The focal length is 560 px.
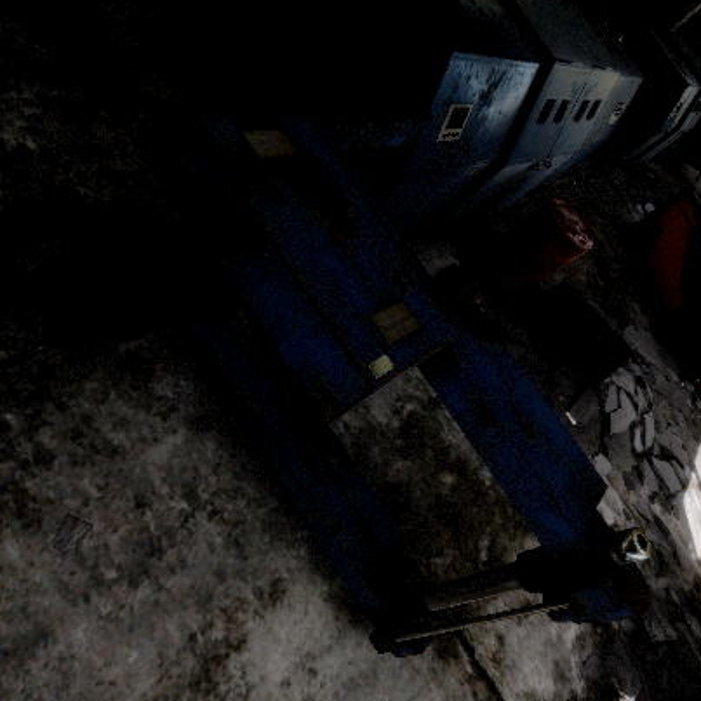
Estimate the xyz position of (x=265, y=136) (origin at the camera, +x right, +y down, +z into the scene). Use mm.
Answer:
(-295, -762, 1995)

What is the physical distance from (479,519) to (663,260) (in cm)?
630

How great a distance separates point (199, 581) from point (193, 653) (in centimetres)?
32

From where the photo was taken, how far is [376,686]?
311 cm

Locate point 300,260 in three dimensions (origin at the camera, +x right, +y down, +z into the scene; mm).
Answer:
(-155, -291, 1791)

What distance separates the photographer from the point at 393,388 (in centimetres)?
428

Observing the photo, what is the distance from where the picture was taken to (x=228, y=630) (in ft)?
9.19

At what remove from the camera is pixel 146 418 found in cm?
305

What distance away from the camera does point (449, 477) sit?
4.19 metres

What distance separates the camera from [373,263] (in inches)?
78.7

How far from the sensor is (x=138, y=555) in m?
2.72

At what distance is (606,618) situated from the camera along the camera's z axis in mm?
2150

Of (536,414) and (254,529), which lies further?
(254,529)

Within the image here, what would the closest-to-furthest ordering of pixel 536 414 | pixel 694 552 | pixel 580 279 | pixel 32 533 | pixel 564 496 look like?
pixel 564 496 < pixel 536 414 < pixel 32 533 < pixel 694 552 < pixel 580 279

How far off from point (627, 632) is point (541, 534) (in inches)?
129

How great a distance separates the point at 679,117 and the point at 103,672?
41.9 ft

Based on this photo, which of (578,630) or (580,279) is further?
(580,279)

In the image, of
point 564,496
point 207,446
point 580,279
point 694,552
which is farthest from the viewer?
point 580,279

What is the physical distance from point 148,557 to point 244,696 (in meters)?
0.81

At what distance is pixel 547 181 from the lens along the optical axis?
767cm

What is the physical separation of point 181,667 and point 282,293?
192 centimetres

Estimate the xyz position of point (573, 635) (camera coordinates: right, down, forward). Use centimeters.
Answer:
(173, 219, 420)

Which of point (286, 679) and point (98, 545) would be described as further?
point (286, 679)
